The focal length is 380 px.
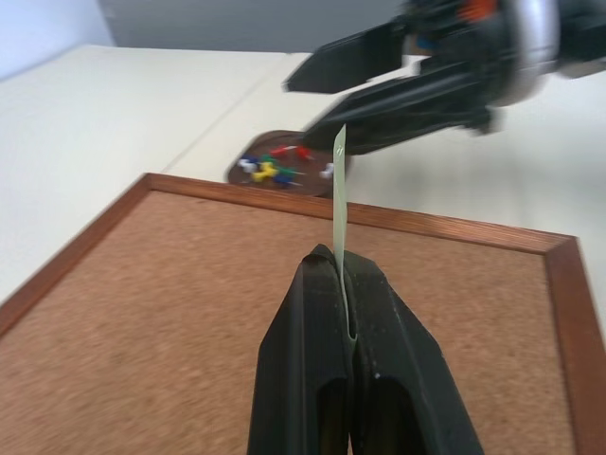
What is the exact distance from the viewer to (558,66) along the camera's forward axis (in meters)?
0.156

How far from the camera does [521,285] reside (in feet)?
0.611

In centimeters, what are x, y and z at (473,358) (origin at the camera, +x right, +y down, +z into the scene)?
(7.4, 5.5, 16.0)

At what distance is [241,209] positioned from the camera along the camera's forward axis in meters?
0.252

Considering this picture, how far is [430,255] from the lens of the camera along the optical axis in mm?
206

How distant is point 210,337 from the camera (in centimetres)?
17.8

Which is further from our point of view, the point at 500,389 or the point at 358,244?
the point at 358,244

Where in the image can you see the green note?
(341, 180)

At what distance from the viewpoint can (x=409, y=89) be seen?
15.3 centimetres

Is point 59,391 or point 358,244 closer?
point 59,391

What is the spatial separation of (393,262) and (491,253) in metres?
0.054

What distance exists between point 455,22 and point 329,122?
0.212ft

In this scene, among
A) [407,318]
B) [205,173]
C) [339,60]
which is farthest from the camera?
[205,173]

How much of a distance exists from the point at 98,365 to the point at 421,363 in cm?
16.5

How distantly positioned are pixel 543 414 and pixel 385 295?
0.117 metres

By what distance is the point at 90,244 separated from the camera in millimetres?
236

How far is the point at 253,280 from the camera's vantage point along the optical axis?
0.669 ft

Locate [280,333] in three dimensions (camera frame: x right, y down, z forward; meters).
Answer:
(-0.004, 0.018, 0.066)
